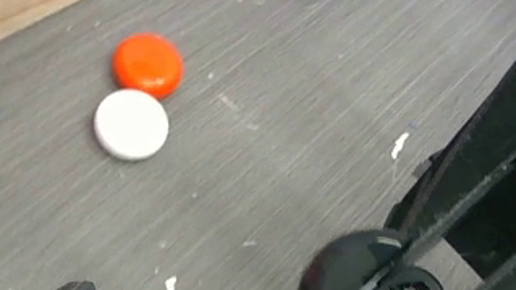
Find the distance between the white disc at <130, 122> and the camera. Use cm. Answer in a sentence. It's 42.5 centimetres away.
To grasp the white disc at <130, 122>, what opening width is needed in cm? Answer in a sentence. I'd estimate 4.9 centimetres.
